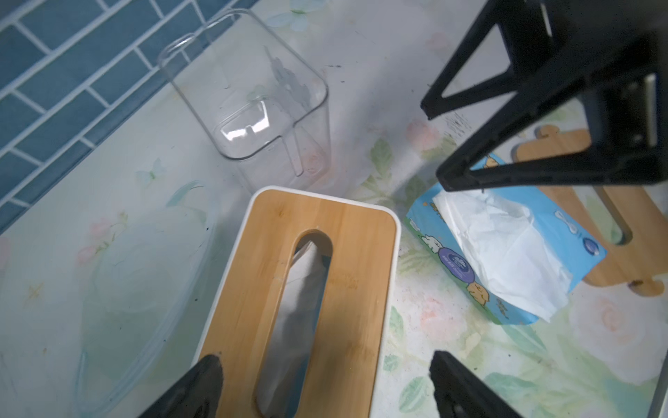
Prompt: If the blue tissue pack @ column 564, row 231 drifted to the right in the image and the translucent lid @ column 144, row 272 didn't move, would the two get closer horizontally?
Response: no

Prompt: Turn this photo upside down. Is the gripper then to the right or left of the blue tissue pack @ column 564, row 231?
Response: right

